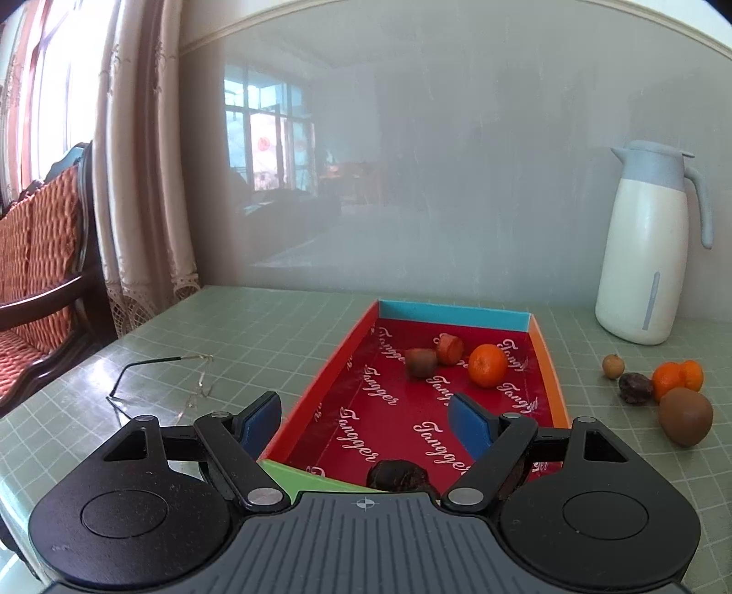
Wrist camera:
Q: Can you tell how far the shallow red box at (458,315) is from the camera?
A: Approx. 34.2 cm
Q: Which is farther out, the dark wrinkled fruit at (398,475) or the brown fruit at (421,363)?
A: The brown fruit
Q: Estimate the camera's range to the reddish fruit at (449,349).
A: Approx. 32.8 cm
